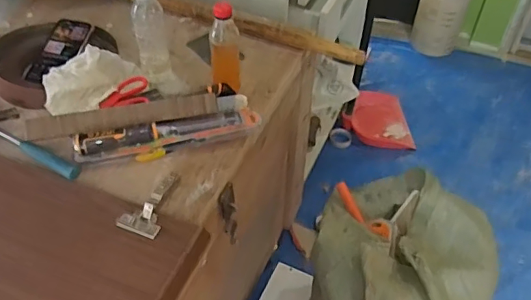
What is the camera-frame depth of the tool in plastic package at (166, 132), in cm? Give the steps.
Edge pixels: (73, 158), (254, 111)
Real size across the view ≈ 31.2 cm
Apparent size = √((254 - 73)² + (158 - 111)²) = 187 px
Focal length ≈ 520 px
Distance from the camera = focal length · real size / apparent size = 520 · 31.2 / 187 = 86.8 cm
